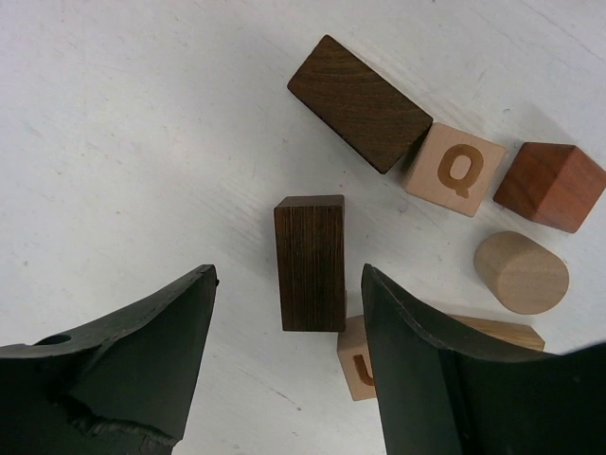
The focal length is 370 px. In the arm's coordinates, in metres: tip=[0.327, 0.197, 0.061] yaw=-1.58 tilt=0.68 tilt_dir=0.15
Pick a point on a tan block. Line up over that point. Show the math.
Tan block: pixel (453, 170)
Spot straight below the gripper: (294, 262)
Error right in the picture ~ 0.064 m
Error up in the picture ~ 0.041 m
Picture right, in the arm's axes = (cos(yaw), sin(yaw)) = (cos(-1.58), sin(-1.58)) = (-0.009, -1.000)
Picture up, in the arm's axes = (-sin(yaw), cos(yaw)) = (1.000, -0.009)
Move = error right * picture right + error up * picture up = 0.064 * (-0.009, -1.000) + 0.041 * (1.000, -0.009) = (0.040, -0.064) m
Goal = tip + move = (0.327, 0.197) + (0.040, -0.064) = (0.367, 0.133) m
Length of the move = sqrt(0.040**2 + (-0.064)**2) = 0.075 m
Lined up before moving (within 0.02 m)? 0.075 >= 0.02, so no
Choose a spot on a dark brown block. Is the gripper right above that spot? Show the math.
Dark brown block: pixel (377, 120)
Spot straight below the gripper: (294, 262)
Error right in the picture ~ 0.033 m
Error up in the picture ~ 0.060 m
Picture right, in the arm's axes = (cos(yaw), sin(yaw)) = (cos(-1.58), sin(-1.58)) = (-0.009, -1.000)
Picture up, in the arm's axes = (-sin(yaw), cos(yaw)) = (1.000, -0.009)
Move = error right * picture right + error up * picture up = 0.033 * (-0.009, -1.000) + 0.060 * (1.000, -0.009) = (0.060, -0.034) m
Goal = tip + move = (0.327, 0.197) + (0.060, -0.034) = (0.387, 0.163) m
Length of the move = sqrt(0.060**2 + (-0.034)**2) = 0.069 m
Lined up (within 0.02 m)? 0.069 >= 0.02, so no
